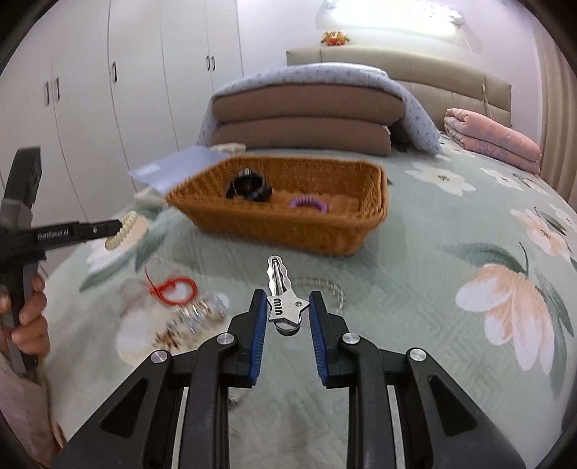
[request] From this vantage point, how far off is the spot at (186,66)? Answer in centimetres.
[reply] 105.2
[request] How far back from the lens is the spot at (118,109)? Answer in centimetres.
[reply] 75.3
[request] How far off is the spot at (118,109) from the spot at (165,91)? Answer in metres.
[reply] 0.362
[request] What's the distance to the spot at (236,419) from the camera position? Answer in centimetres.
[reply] 11.3
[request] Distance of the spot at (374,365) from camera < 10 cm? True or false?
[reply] True
